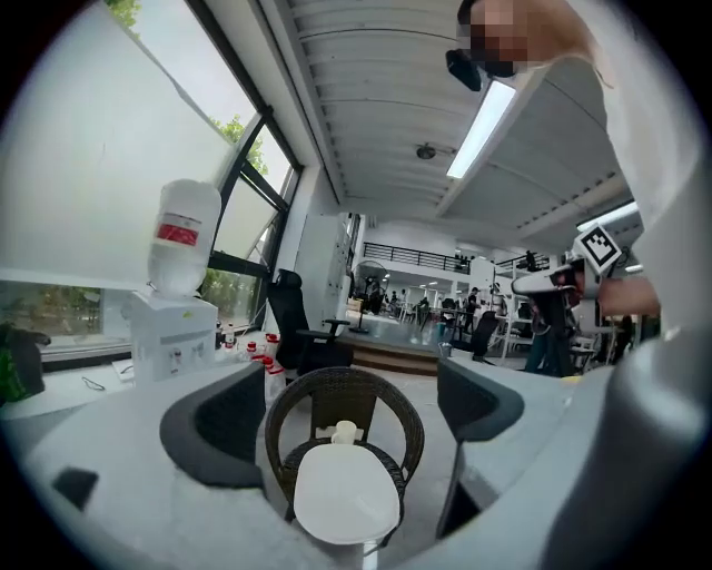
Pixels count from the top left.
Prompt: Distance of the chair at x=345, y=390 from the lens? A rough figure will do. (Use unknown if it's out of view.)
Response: Approximately 65 cm.

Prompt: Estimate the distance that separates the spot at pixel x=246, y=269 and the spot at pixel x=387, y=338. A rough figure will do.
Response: Approximately 282 cm.

